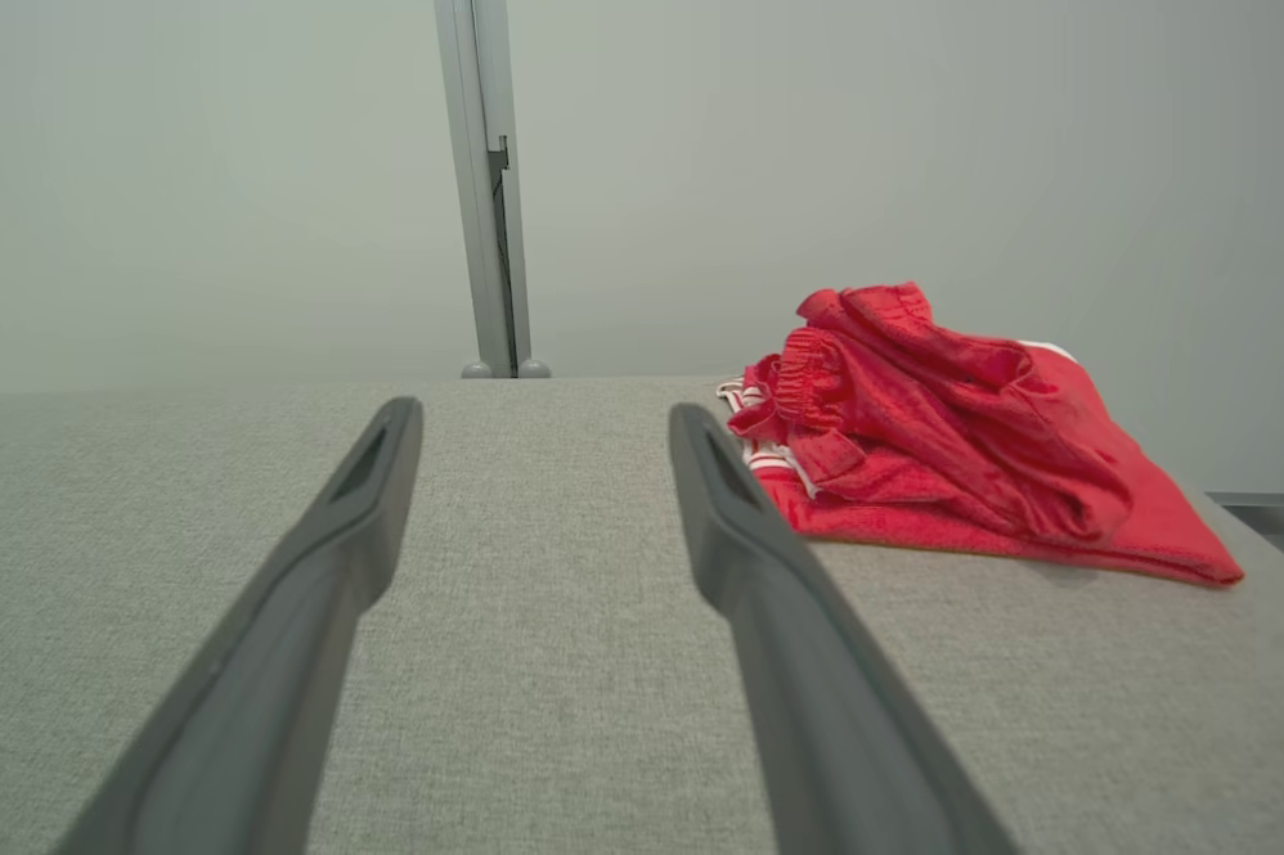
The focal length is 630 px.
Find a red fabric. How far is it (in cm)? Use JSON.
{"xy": [959, 445], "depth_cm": 27.2}
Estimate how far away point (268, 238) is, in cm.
72.9
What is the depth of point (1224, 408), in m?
0.702
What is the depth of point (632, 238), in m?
0.691
